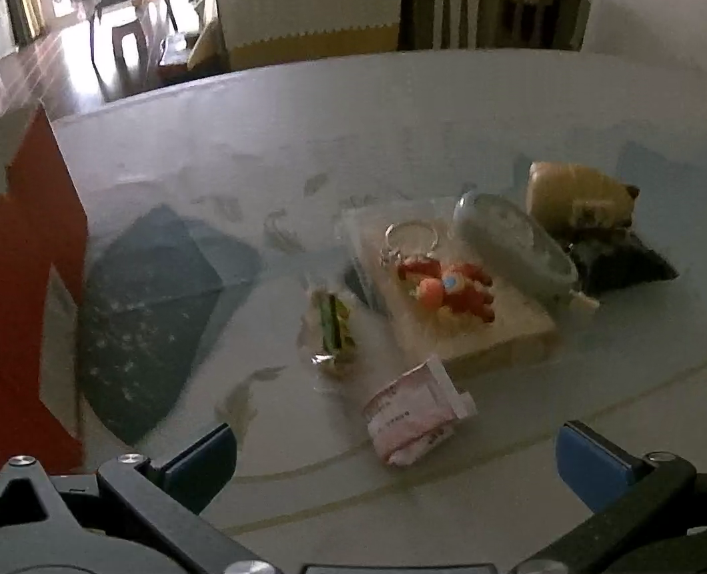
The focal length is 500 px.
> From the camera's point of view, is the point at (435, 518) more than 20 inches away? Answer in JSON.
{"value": false}
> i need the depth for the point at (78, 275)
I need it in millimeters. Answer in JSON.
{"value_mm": 298}
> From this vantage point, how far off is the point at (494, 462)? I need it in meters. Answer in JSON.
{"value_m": 0.216}
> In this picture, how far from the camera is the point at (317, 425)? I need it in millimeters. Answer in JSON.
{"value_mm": 234}
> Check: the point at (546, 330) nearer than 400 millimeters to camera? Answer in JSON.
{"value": true}
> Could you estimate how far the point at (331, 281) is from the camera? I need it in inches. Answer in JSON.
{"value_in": 11.8}
